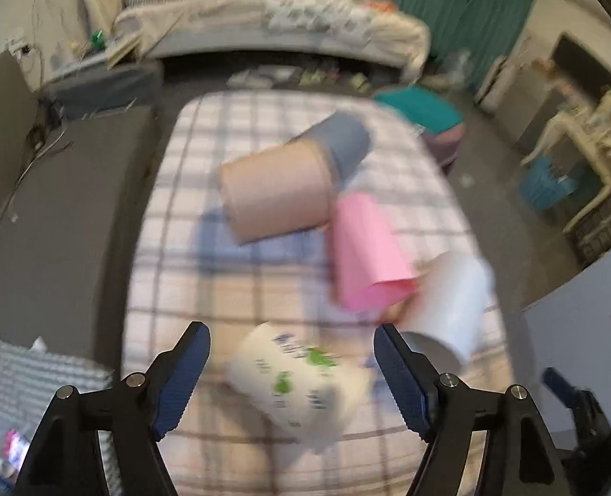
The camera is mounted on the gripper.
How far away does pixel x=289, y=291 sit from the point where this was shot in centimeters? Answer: About 23.4 cm.
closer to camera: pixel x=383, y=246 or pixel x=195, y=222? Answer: Pixel x=383, y=246.
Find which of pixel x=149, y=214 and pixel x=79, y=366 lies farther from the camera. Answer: Pixel x=79, y=366.
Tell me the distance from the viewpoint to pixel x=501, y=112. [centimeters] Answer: About 179.2 cm.
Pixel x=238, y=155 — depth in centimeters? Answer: About 31.9 cm.
